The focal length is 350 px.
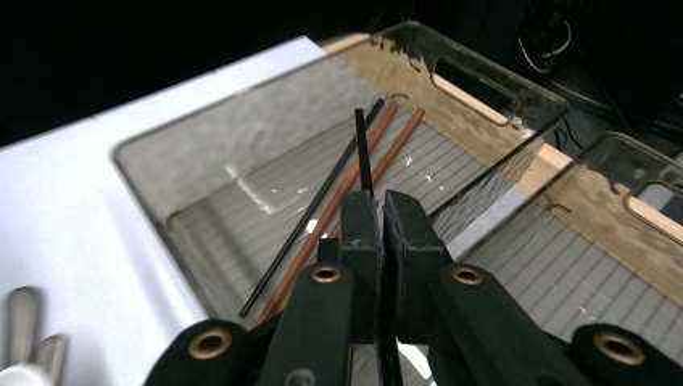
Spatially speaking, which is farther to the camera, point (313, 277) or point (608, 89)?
point (608, 89)

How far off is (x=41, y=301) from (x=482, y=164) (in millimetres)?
339

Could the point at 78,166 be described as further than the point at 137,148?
Yes

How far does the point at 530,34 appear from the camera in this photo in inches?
50.49

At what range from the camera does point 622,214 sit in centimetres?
24.2

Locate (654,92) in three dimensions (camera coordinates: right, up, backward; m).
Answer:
(1.011, 0.325, -1.123)

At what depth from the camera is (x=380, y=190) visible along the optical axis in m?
0.28

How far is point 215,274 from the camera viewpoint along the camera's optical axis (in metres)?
0.24

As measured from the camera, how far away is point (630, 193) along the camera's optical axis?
0.23 meters

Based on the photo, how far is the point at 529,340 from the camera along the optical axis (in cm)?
5.3

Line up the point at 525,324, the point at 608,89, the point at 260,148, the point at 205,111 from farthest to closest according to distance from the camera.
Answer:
the point at 608,89 > the point at 260,148 > the point at 205,111 > the point at 525,324

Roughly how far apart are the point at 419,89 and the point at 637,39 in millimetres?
1280

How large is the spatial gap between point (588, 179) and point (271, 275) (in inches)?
9.15

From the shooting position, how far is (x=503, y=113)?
28.1 cm

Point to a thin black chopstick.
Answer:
(363, 148)

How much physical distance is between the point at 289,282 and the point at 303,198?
0.230 ft

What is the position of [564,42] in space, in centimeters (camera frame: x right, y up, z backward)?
(81.9, 55.3, -127.4)

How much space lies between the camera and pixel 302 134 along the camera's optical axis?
0.31m
